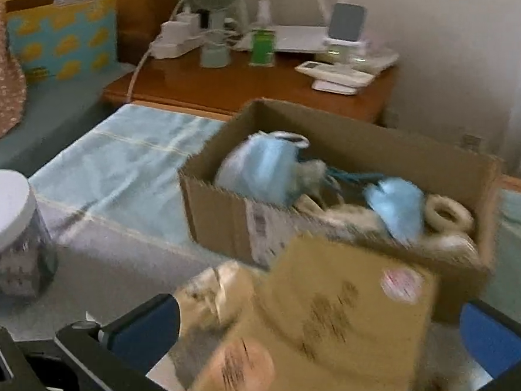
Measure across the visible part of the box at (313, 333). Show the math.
Physical span ≈ 9.3 cm
Opposite edges: (241, 316), (419, 359)
Span in pixels = √((419 - 241)² + (359 - 316)²) = 183 px
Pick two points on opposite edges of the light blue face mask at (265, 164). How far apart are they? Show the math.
Physical span ≈ 5.3 cm
Opposite edges: (228, 154), (294, 172)
Span in pixels = √((294 - 228)² + (172 - 154)²) = 68 px
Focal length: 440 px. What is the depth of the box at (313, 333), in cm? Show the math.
Depth = focal length · physical span / span in pixels = 440 · 9.3 / 183 = 22.4 cm
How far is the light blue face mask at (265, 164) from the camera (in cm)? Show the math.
Depth = focal length · physical span / span in pixels = 440 · 5.3 / 68 = 34.3 cm
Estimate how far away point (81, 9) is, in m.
0.731
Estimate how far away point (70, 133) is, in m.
0.688
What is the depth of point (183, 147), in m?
0.459
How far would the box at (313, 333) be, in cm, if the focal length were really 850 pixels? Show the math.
Depth = focal length · physical span / span in pixels = 850 · 9.3 / 183 = 43.2 cm
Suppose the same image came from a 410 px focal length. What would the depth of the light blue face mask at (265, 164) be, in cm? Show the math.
Depth = focal length · physical span / span in pixels = 410 · 5.3 / 68 = 32.0 cm
